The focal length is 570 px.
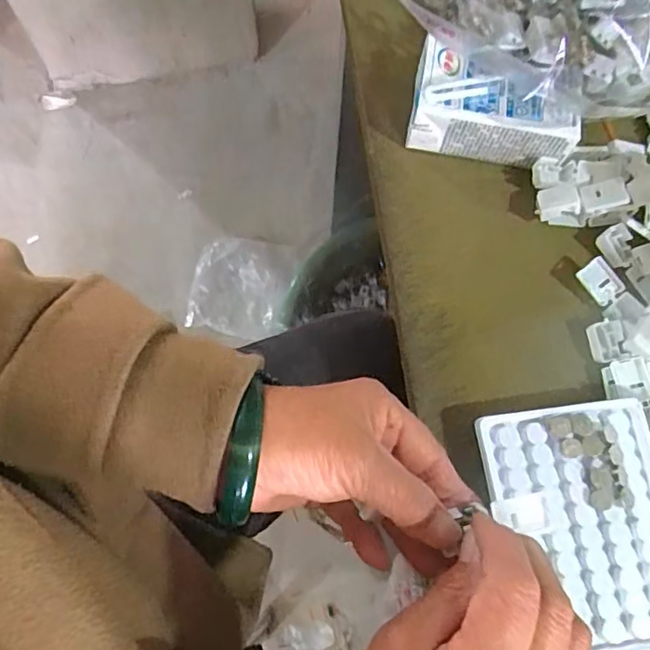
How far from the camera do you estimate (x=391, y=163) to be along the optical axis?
1.292 feet

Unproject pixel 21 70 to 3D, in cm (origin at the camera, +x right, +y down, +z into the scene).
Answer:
(-64.2, -53.8, 120.4)

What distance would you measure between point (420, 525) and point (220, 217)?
100.1 cm

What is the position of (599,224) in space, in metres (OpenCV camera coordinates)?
(0.184, -0.068, 0.383)

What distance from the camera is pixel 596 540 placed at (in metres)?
0.308

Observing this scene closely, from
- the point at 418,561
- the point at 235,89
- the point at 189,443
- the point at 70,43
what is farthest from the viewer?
the point at 235,89

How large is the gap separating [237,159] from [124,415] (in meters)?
1.039

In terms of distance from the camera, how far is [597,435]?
0.317 m

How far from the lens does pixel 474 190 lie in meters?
0.392

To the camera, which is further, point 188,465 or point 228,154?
point 228,154

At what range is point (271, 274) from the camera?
1.132 m

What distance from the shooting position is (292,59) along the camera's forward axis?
1.221 meters

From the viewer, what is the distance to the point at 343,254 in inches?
38.06

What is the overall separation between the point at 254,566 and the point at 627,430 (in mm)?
286

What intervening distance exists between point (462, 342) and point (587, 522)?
122 millimetres

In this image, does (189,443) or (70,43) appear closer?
(189,443)

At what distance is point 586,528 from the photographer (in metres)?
0.309

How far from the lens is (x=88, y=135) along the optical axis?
118.0 centimetres

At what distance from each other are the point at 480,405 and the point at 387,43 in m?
0.269

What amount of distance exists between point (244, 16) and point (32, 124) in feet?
1.626

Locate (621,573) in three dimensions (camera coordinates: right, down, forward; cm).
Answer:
(15.9, 13.3, 30.5)

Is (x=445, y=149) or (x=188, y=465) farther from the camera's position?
(x=445, y=149)

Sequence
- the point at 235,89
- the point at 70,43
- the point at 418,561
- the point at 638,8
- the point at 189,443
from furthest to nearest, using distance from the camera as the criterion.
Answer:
the point at 235,89 > the point at 70,43 > the point at 638,8 > the point at 418,561 > the point at 189,443
